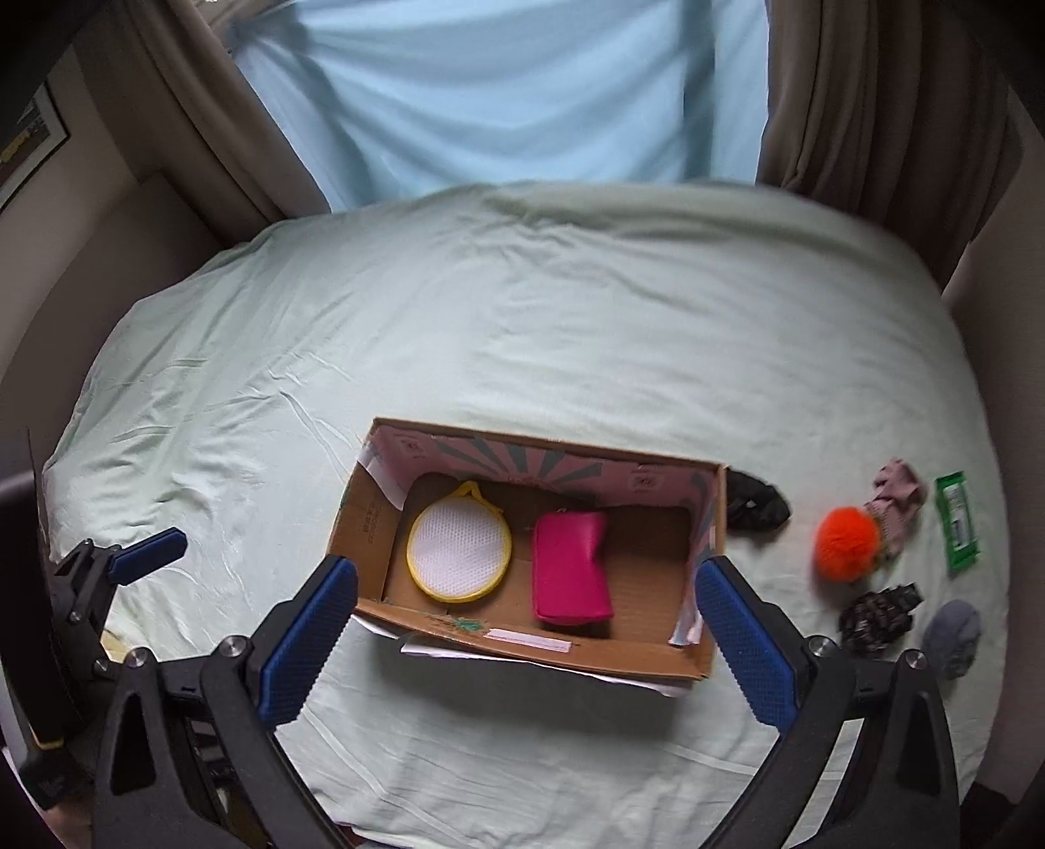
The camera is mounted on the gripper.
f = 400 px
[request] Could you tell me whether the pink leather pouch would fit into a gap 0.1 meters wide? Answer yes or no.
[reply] Yes.
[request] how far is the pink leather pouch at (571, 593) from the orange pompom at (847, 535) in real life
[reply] Approx. 0.261 meters.
